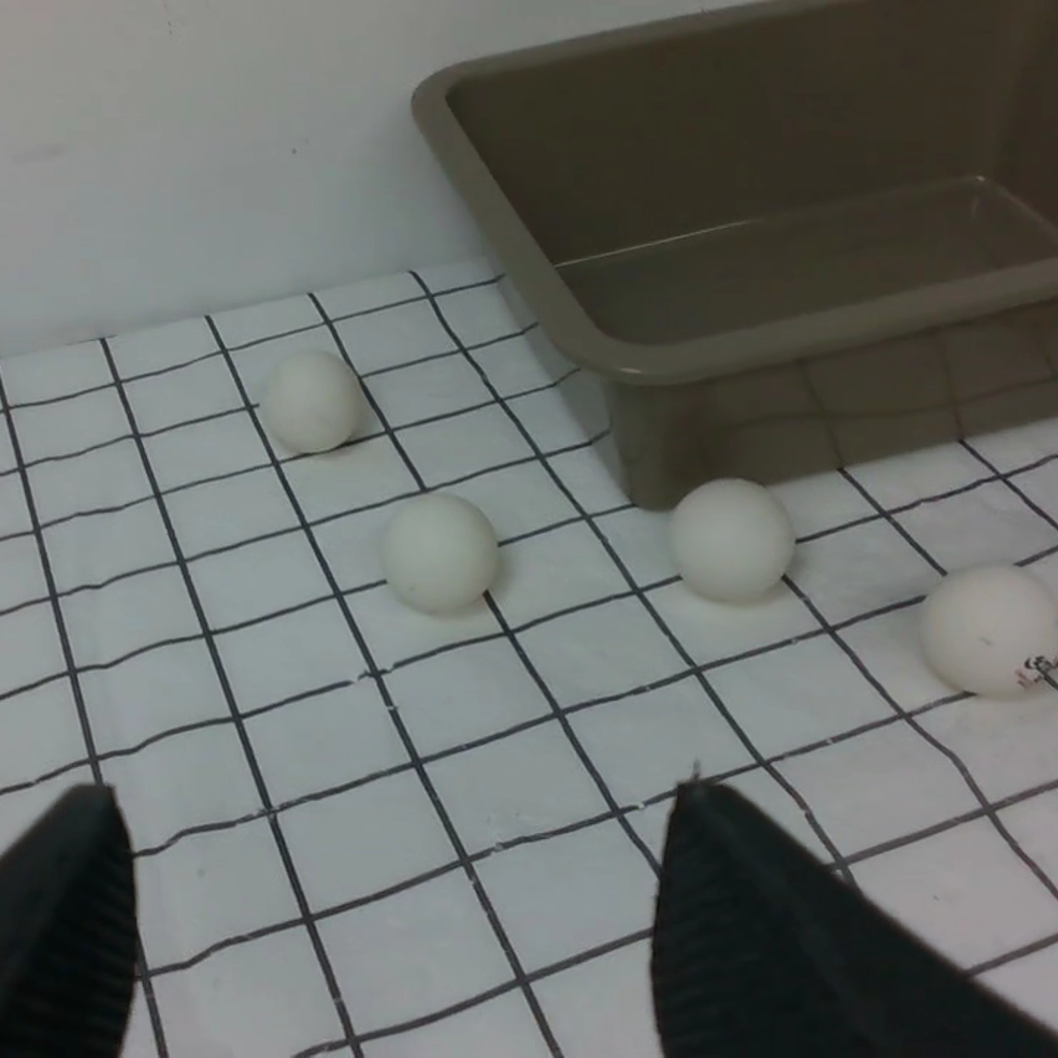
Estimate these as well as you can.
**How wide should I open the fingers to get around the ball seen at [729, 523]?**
Something like 3.9 centimetres.

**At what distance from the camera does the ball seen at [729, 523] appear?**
It's roughly 43.4 centimetres from the lens.

